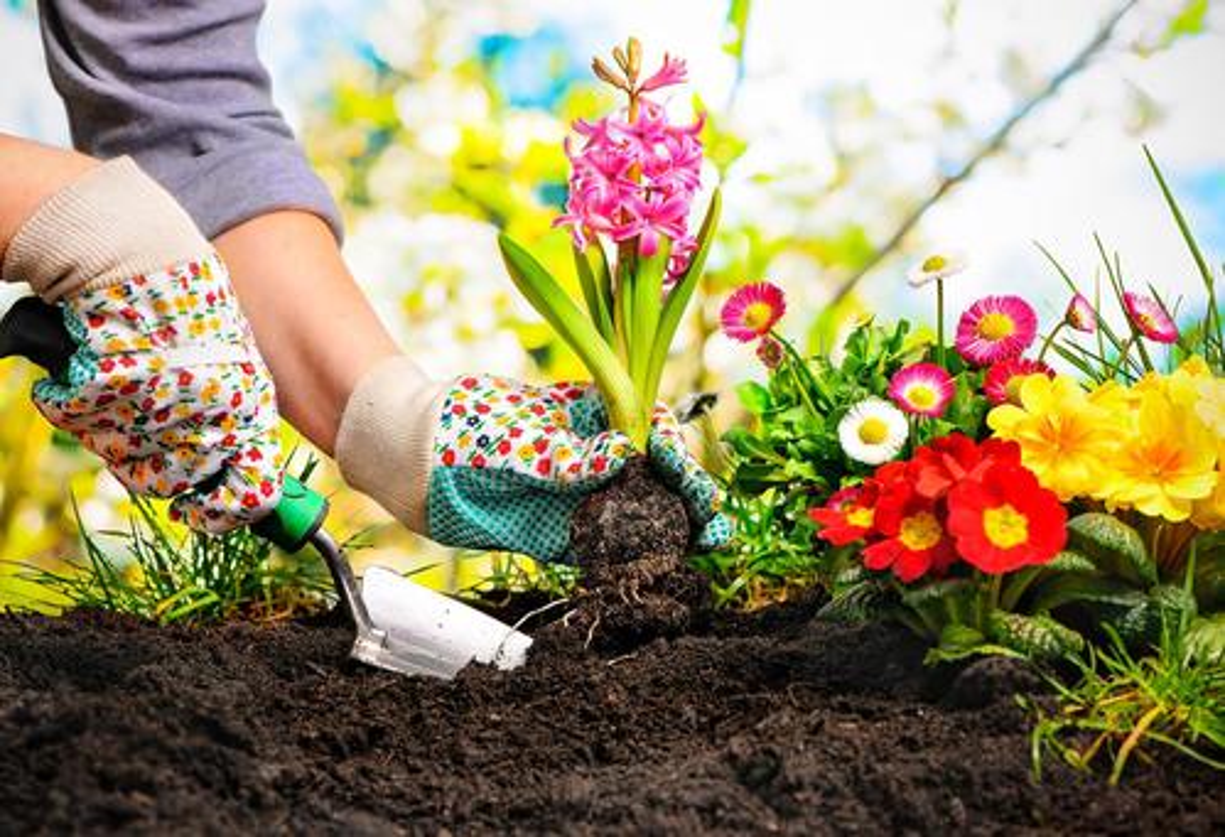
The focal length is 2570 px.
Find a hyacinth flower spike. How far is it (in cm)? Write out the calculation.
Location: (627, 241)
Opposite edges: (612, 423), (637, 40)
Size in the image = √((637 − 612)² + (423 − 40)²) = 384 px
True size ≈ 20.1 cm
Depth = focal length × true size / size in the image = 2570 × 20.1 / 384 = 134.5 cm
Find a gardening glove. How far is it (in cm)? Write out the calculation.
Location: (499, 460)
Opposite edges: (337, 440), (715, 489)
Size in the image = √((715 − 337)² + (489 − 440)²) = 381 px
True size ≈ 20.8 cm
Depth = focal length × true size / size in the image = 2570 × 20.8 / 381 = 140.3 cm
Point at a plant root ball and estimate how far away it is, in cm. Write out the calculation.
Location: (634, 563)
Opposite edges: (634, 460), (634, 646)
Size in the image = 646 − 460 = 186 px
True size ≈ 9.6 cm
Depth = focal length × true size / size in the image = 2570 × 9.6 / 186 = 132.6 cm
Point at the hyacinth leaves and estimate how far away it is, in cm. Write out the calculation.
Location: (617, 317)
Opposite edges: (590, 241), (644, 447)
Size in the image = √((644 − 590)² + (447 − 241)²) = 213 px
True size ≈ 11.3 cm
Depth = focal length × true size / size in the image = 2570 × 11.3 / 213 = 136.3 cm
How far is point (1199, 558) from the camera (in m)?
1.18
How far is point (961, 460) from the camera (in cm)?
113.9
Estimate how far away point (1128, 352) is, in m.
1.26
